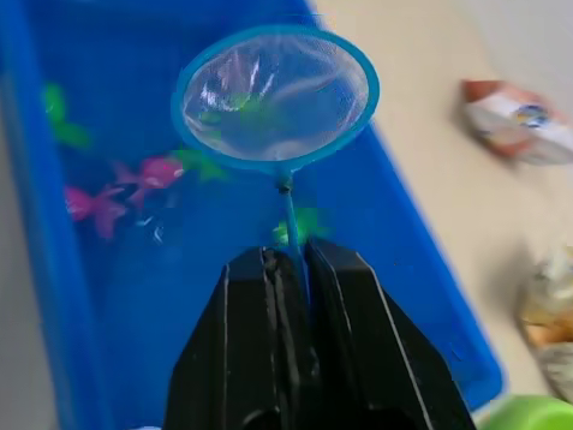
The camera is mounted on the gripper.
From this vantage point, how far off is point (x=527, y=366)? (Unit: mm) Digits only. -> 400
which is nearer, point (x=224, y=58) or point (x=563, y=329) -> point (x=224, y=58)
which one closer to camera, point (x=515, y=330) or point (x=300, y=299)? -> point (x=300, y=299)
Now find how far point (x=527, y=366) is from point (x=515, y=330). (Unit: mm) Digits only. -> 30
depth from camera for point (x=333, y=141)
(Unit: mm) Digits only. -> 164
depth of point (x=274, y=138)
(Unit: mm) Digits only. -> 168
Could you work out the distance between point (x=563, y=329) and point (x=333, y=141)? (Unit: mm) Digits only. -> 339
